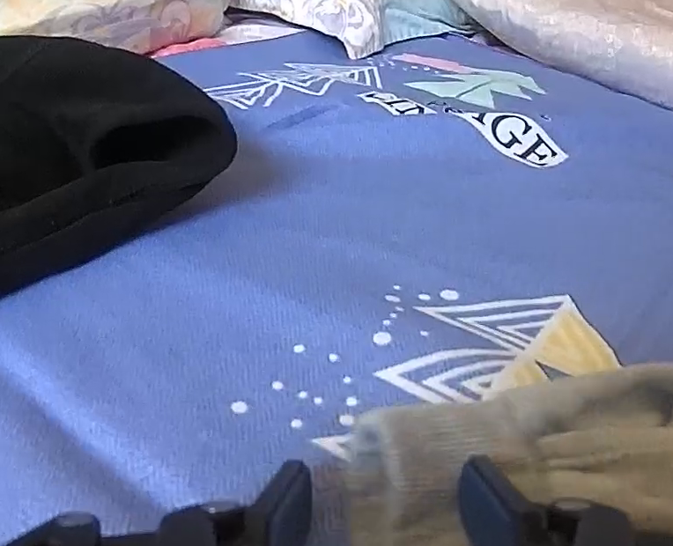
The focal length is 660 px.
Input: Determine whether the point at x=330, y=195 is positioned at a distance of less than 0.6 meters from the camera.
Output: yes
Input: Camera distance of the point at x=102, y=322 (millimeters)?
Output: 215 millimeters
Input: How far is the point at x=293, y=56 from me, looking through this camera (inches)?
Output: 22.1 inches
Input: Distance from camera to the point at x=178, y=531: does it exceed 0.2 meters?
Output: no
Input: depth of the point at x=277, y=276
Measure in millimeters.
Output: 248 millimeters
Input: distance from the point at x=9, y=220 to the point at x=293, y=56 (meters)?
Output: 0.380 meters
